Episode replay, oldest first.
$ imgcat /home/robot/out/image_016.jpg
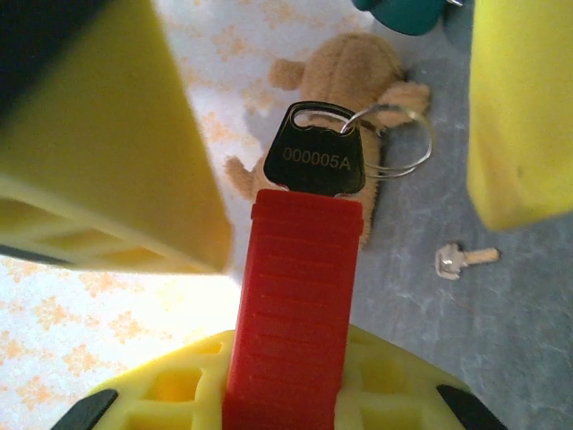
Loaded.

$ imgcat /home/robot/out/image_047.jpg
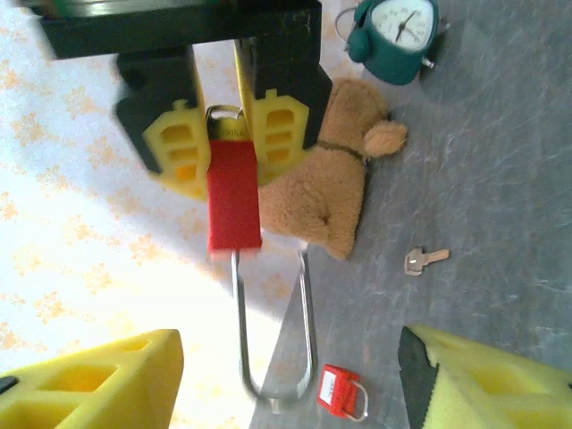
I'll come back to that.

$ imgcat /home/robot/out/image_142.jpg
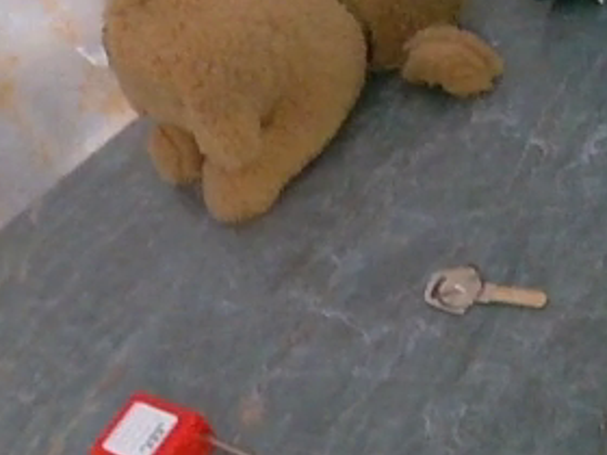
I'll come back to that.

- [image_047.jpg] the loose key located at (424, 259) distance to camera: 28.3 cm.
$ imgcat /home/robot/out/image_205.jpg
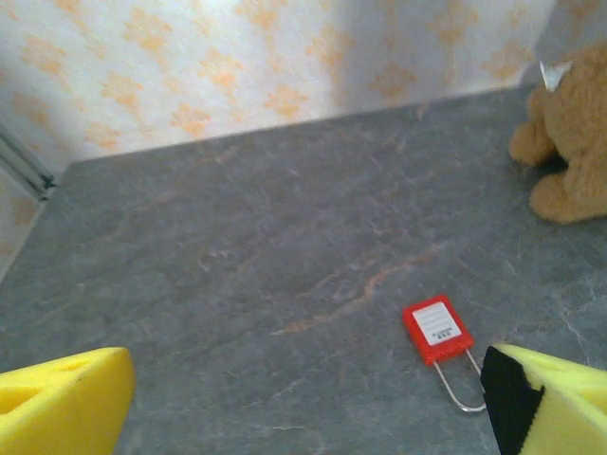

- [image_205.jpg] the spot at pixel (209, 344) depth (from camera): 34.8 cm.
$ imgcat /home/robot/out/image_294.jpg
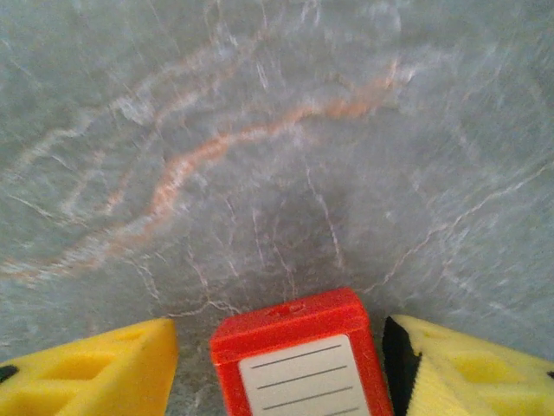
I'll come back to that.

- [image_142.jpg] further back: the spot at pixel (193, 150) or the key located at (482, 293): The spot at pixel (193, 150).
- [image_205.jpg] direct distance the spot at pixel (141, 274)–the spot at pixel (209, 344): 13.1 cm.
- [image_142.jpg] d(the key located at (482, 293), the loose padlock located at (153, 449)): 15.7 cm.
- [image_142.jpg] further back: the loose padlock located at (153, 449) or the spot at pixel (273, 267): The spot at pixel (273, 267).
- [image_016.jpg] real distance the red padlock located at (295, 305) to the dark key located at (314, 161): 3.7 cm.
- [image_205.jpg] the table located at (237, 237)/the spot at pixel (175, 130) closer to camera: The table located at (237, 237).
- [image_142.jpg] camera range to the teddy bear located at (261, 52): 45.4 cm.
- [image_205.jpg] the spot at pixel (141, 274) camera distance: 41.9 cm.
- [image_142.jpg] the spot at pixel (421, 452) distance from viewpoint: 33.0 cm.
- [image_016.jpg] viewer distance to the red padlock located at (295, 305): 6.0 cm.
